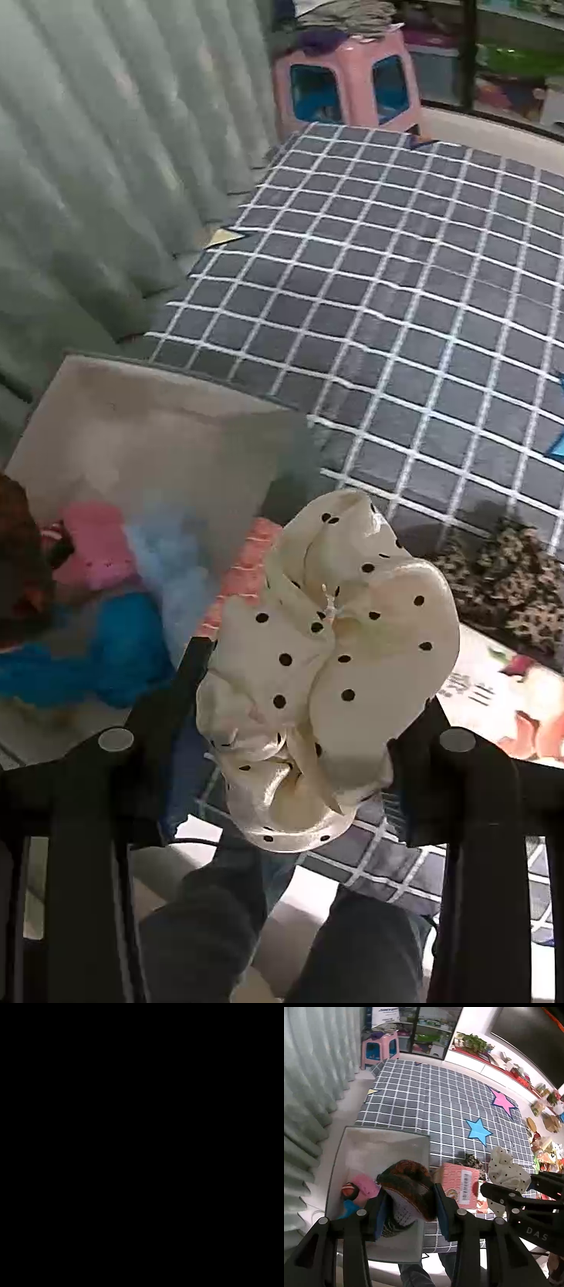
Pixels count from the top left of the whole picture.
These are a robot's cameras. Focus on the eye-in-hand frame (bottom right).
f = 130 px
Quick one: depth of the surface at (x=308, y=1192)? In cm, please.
64.2 centimeters

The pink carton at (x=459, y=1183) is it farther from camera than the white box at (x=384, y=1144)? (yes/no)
No

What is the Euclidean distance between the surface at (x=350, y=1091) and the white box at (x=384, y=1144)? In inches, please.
43.2 inches

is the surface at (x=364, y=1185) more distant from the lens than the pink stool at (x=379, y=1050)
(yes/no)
No

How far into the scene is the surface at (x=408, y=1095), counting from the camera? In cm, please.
46.5 centimeters

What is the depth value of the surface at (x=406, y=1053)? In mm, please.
1469 millimeters

